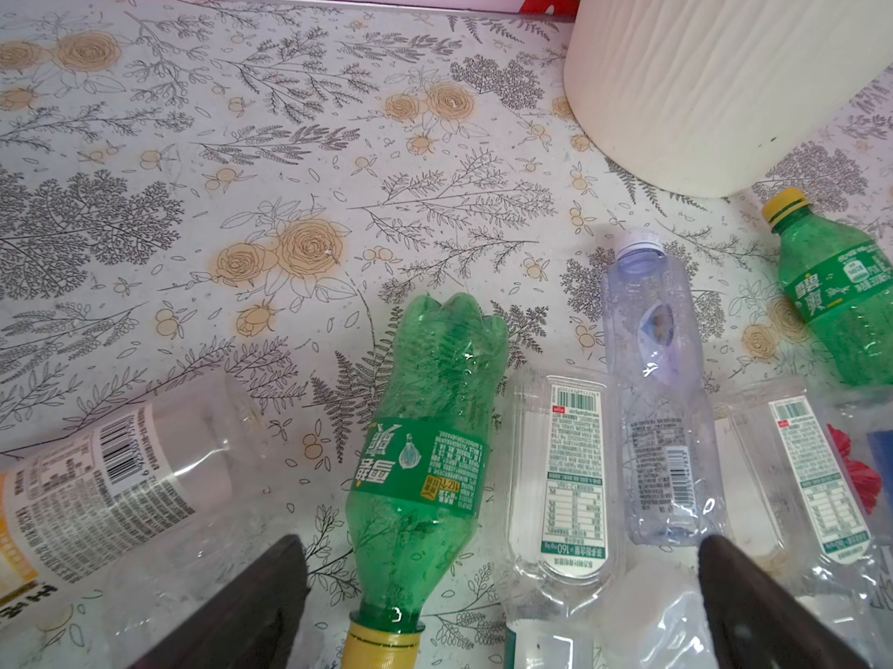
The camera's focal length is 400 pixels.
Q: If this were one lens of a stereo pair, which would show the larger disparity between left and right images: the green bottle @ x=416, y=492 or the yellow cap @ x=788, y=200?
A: The green bottle
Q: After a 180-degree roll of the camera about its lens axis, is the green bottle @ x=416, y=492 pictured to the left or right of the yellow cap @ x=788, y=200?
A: Right
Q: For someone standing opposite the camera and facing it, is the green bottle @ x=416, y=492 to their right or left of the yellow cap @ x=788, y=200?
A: Right
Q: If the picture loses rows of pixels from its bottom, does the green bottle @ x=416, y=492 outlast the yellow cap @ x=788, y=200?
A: No
